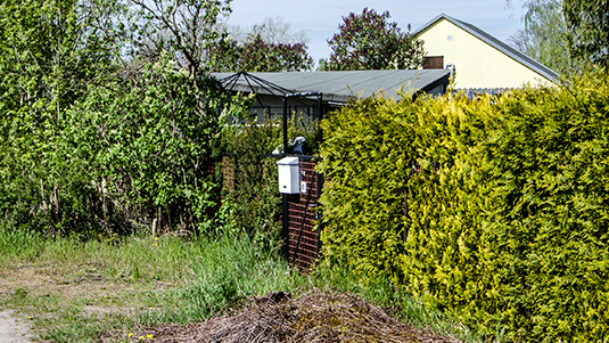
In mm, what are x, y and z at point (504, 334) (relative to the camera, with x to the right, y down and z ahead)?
(1432, 1167, 6931)

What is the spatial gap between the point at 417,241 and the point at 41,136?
756cm

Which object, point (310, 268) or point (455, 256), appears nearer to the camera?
point (455, 256)

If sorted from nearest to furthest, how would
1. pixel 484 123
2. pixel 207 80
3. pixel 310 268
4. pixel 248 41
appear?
pixel 484 123, pixel 310 268, pixel 207 80, pixel 248 41

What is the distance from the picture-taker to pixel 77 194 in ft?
44.8

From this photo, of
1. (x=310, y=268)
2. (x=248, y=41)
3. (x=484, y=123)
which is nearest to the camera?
(x=484, y=123)

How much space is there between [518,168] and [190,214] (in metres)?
7.46

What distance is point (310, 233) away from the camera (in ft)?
34.5

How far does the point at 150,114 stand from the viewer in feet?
42.6

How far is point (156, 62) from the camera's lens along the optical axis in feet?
43.9

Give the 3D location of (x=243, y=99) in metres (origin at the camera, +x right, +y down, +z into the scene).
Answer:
(-0.88, -1.02, 13.20)

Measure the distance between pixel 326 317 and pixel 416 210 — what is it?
1318mm

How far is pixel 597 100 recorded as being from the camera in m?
6.21

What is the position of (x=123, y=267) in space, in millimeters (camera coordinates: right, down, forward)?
(-2275, 1201, 11576)

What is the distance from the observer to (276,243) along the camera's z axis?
11.6 metres

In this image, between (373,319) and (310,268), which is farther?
(310,268)

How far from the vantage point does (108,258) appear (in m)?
12.2

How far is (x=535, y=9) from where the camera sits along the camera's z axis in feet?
164

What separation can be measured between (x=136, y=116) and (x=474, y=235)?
23.2ft

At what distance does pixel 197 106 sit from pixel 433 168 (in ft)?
19.8

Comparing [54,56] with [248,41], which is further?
[248,41]

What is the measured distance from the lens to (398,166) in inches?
329

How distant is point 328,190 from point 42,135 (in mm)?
5790
